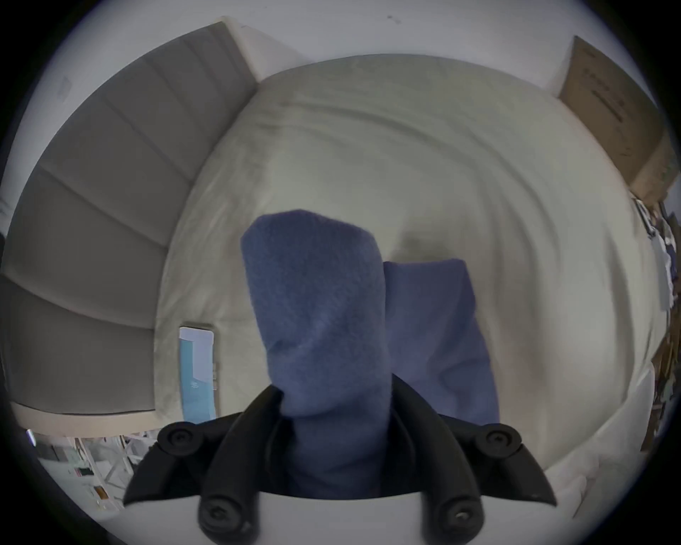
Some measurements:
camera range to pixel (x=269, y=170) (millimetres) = 292
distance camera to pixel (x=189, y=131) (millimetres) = 299
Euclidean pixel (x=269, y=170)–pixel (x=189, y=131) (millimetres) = 278
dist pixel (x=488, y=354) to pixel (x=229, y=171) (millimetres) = 491
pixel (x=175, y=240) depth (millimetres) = 302
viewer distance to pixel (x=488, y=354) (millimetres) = 158
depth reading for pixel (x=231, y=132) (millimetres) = 392
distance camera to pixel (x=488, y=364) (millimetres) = 154
